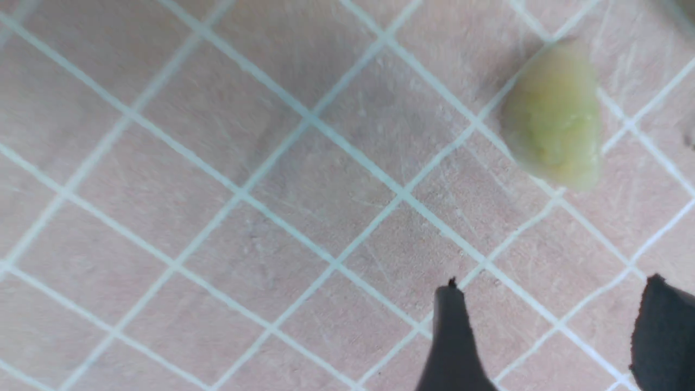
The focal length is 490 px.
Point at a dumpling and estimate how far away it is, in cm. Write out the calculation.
Pixel: (553, 117)
Edge pixels: (550, 44), (550, 183)
Size in pixels = 183 - 44 = 139 px
Real size ≈ 5.2 cm
Depth = focal length × real size / size in pixels = 490 × 5.2 / 139 = 18.3 cm
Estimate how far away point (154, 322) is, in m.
0.200
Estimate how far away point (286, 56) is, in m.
0.174
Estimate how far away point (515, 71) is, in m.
0.183
